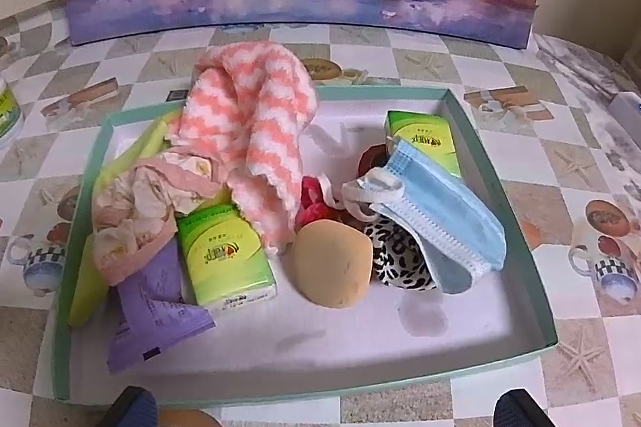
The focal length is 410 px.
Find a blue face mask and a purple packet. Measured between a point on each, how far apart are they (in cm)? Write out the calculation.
Blue face mask: pixel (459, 236), depth ~ 20.2 cm
Purple packet: pixel (154, 322), depth ~ 19.5 cm
Gap in the image plane ~ 16.4 cm
Depth gap = 20.2 - 19.5 = 0.7 cm
Total distance = sqrt(gap in the image plane**2 + depth gap**2) = sqrt(16.4**2 + 0.7**2) = 16.4 cm
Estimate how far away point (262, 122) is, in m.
0.21
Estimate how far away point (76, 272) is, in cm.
22.6
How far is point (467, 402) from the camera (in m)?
0.22
